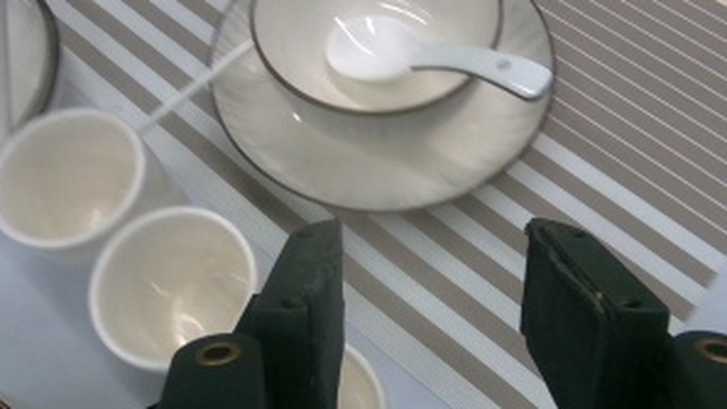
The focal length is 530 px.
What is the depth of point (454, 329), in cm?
25.9
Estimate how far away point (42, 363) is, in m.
0.25
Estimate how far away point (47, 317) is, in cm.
26.1
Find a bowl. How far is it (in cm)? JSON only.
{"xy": [172, 287], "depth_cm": 24.1}
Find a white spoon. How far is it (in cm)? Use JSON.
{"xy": [378, 47], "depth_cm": 27.6}
